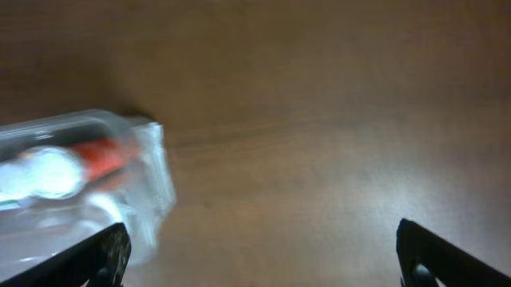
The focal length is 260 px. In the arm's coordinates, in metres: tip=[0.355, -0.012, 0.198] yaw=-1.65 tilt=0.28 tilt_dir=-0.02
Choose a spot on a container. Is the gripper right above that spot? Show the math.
Container: at (126, 195)
Spot straight below the gripper: (257, 146)
Gap right in the picture: about -0.108 m
Gap up in the picture: about -0.027 m
Picture right, in the arm's axes = (cos(yaw), sin(yaw)) = (cos(-1.65), sin(-1.65)) = (-0.079, -0.997)
Picture up, in the arm's axes = (-sin(yaw), cos(yaw)) = (0.997, -0.079)
Move = gap right * picture right + gap up * picture up = -0.108 * (-0.079, -0.997) + (-0.027) * (0.997, -0.079) = (-0.018, 0.110) m
Goal = tip + move = (0.355, -0.012) + (-0.018, 0.110) = (0.337, 0.098) m
Distance to move = sqrt((-0.018)^2 + 0.110^2) = 0.111 m
Lined up (within 0.02 m)? 0.111 >= 0.02, so no
